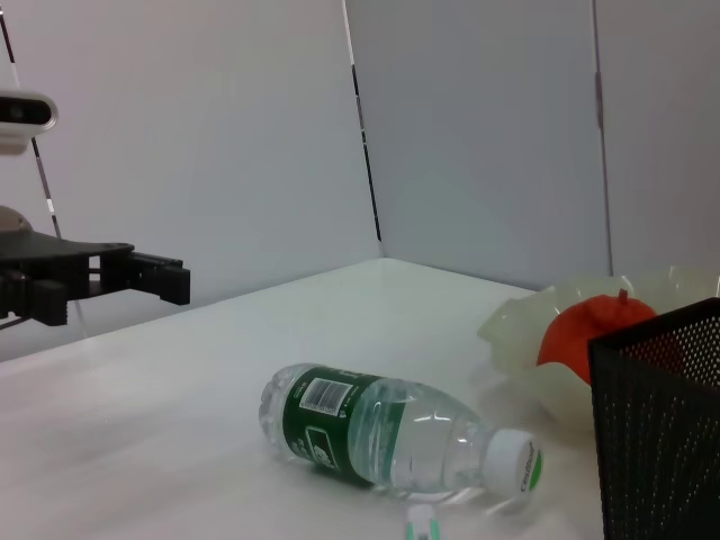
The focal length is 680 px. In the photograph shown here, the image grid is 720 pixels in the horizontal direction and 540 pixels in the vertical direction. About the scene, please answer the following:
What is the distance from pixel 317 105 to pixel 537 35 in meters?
0.34

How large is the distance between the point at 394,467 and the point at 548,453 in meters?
0.10

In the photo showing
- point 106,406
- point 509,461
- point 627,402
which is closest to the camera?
point 627,402

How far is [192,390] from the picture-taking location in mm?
585

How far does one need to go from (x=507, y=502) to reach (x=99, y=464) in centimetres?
28.6

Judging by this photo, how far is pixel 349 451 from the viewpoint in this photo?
378 mm

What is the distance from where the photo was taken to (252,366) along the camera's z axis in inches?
24.51

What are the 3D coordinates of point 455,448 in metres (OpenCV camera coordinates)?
(0.045, 0.091, 0.353)

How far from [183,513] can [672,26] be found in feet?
1.58

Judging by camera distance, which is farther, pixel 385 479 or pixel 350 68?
pixel 350 68

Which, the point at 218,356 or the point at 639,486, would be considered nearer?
the point at 639,486

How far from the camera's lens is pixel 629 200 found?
23.17 inches

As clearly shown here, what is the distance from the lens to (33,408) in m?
0.60

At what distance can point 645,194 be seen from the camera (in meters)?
0.57

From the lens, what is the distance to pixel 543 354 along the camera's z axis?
0.44m

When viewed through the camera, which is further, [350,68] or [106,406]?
[350,68]

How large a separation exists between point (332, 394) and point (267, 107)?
55.7cm

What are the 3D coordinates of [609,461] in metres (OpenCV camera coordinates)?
(0.099, 0.078, 0.282)

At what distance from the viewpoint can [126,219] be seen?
819 mm

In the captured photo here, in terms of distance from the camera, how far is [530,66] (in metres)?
0.65

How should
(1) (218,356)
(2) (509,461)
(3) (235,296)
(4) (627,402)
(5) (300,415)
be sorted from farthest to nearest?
(3) (235,296) → (1) (218,356) → (5) (300,415) → (2) (509,461) → (4) (627,402)

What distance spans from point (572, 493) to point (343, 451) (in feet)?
0.41

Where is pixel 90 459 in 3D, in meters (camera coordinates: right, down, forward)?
(-0.196, 0.133, 0.487)
